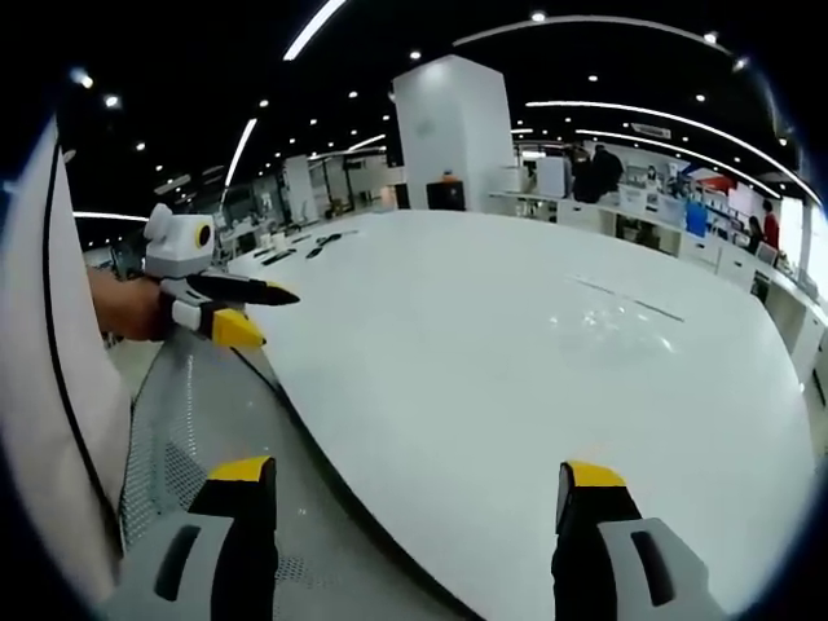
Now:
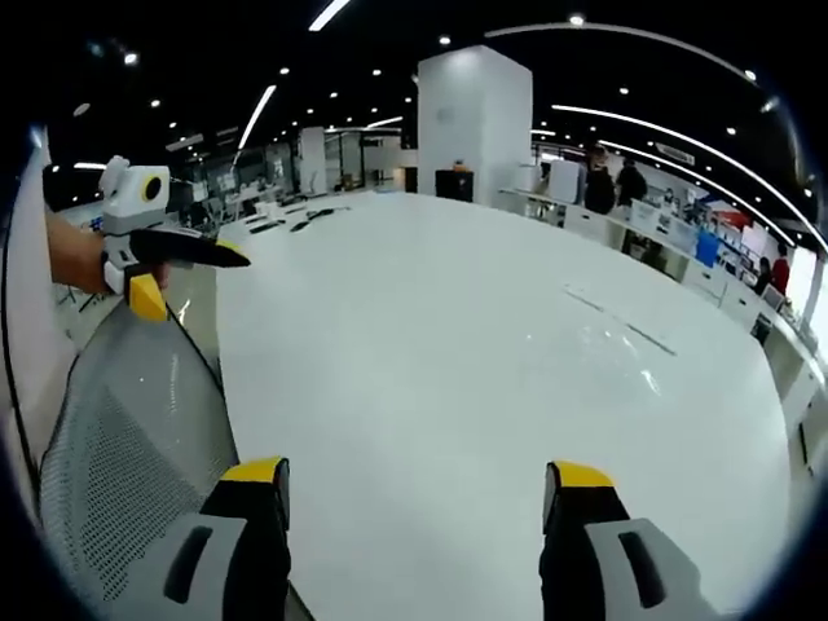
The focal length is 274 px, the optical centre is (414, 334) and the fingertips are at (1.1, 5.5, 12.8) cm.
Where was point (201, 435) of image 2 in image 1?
[275, 450]
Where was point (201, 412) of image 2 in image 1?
[273, 431]
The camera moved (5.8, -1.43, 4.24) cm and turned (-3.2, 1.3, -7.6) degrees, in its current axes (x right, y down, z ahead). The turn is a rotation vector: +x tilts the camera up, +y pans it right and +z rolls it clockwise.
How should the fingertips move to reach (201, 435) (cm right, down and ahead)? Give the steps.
Match in image 1: (275, 450)
Lens distortion: too large to triangulate
Depth by eye: about 20.2 cm
Right of the camera: about -21.8 cm
Down from the camera: about 10.3 cm
Offset = (right, down, depth) - fingertips = (-21.8, 10.3, 20.2) - (1.1, 5.5, 12.8) = (-22.9, 4.8, 7.4) cm
If I closed now, would that point be between the fingertips? no
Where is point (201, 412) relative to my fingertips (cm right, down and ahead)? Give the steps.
Match in image 1: (273, 431)
Lens distortion: too large to triangulate
Depth by eye: about 22.6 cm
Right of the camera: about -23.6 cm
Down from the camera: about 8.6 cm
Offset = (right, down, depth) - fingertips = (-23.6, 8.6, 22.6) - (1.1, 5.5, 12.8) = (-24.7, 3.1, 9.8) cm
If I closed now, would that point be between the fingertips? no
